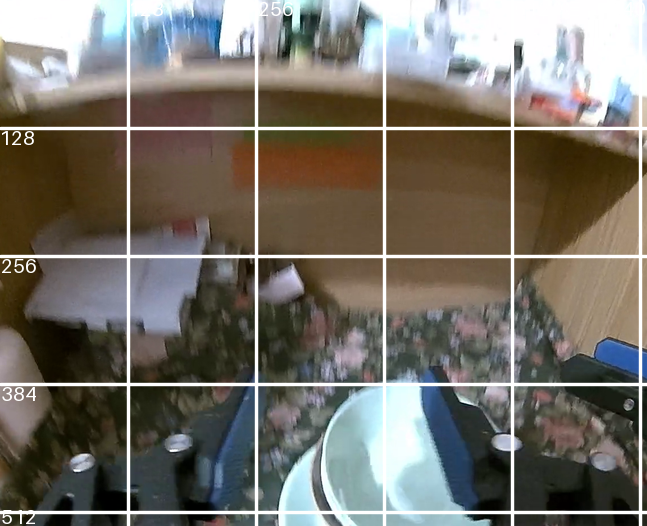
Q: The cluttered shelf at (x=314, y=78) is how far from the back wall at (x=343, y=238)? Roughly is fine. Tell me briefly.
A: It comes to 306 mm.
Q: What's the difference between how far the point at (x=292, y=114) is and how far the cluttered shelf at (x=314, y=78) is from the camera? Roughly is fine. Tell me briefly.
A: About 206 mm.
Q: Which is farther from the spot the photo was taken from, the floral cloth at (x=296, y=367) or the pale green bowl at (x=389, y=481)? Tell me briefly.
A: The floral cloth is the more distant one.
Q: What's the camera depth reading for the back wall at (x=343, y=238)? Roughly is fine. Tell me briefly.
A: Estimated at 516 mm.
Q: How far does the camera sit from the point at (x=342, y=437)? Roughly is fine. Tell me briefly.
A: 221 mm, roughly.
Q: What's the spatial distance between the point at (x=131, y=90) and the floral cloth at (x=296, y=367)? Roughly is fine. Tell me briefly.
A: Approximately 359 mm.
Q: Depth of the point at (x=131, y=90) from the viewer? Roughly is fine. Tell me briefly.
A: Roughly 213 mm from the viewpoint.
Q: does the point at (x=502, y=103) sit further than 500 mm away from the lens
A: No
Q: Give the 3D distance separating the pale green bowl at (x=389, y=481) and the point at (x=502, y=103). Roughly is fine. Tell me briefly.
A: Best guess: 322 mm.
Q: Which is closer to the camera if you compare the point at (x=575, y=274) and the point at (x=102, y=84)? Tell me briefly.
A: The point at (x=102, y=84) is closer.
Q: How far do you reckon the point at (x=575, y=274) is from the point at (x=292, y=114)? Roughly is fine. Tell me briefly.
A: Straight line: 488 mm.
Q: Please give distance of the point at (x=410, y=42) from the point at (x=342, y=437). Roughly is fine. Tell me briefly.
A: Roughly 292 mm in a straight line.
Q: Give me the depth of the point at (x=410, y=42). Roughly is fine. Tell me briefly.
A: The depth is 218 mm.
